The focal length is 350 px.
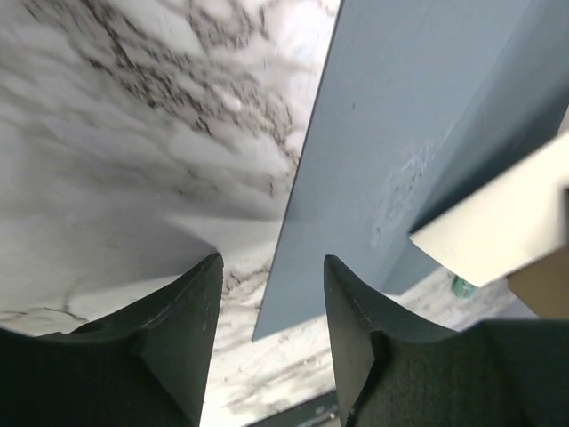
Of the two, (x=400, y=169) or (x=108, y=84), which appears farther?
(x=400, y=169)

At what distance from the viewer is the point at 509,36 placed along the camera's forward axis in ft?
0.50

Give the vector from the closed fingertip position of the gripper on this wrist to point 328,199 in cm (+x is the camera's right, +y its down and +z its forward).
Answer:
(2.6, -2.7, 1.4)

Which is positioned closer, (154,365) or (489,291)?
(154,365)

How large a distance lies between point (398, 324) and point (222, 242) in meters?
0.09

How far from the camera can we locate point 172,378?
0.08 meters

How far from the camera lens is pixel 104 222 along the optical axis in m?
0.11

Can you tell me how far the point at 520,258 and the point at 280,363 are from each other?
0.603 ft

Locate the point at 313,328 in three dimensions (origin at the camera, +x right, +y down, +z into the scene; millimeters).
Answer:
(19, 82, 259)

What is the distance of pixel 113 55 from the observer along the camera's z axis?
0.270 feet

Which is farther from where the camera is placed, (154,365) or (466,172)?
(466,172)

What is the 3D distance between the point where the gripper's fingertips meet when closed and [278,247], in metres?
0.02

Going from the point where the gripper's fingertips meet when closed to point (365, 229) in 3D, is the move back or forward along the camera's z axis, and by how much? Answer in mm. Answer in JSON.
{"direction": "forward", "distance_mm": 51}

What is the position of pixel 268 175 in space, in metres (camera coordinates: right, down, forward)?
(-0.007, -0.016, 0.134)

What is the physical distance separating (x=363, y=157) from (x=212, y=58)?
8.3 cm

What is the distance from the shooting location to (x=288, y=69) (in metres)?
0.11

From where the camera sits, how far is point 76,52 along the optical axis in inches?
3.08

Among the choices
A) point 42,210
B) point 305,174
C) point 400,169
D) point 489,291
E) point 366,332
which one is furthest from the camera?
point 489,291

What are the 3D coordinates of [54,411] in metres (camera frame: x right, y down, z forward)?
(-0.031, 0.026, 0.046)

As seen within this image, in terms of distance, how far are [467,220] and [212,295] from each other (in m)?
0.16

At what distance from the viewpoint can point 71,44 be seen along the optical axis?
7.7 centimetres

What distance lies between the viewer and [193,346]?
100 mm

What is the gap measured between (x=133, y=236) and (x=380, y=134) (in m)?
0.11

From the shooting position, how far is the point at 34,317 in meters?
0.12

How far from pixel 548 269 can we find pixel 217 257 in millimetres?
500

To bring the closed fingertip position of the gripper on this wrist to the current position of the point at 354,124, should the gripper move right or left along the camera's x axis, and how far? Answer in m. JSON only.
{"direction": "right", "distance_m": 0.033}

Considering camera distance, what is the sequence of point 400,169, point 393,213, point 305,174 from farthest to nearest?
point 393,213, point 400,169, point 305,174
